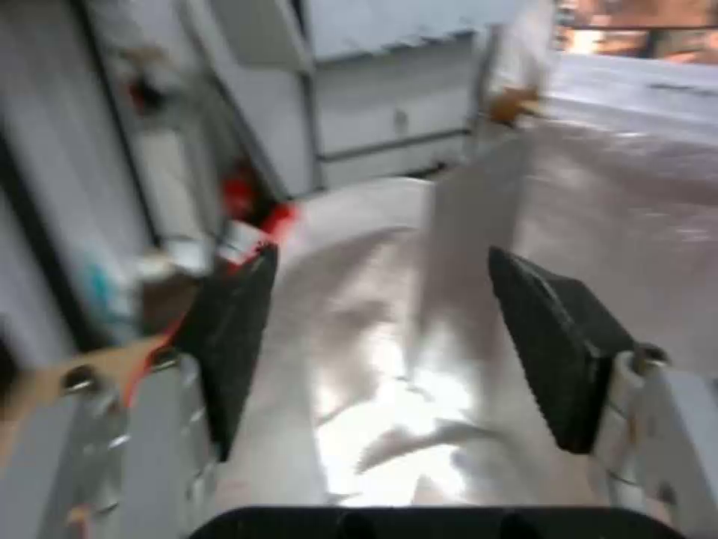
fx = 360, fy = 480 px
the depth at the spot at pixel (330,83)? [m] Approximately 2.66 m.
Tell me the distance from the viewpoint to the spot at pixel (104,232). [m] 0.95 m.
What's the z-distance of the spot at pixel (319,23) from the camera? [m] Close to 2.34 m.
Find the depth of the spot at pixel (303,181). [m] Roughly 2.91 m from the viewpoint.
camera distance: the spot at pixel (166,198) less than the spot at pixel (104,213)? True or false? False.
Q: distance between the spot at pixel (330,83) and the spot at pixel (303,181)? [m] Close to 0.60 m.
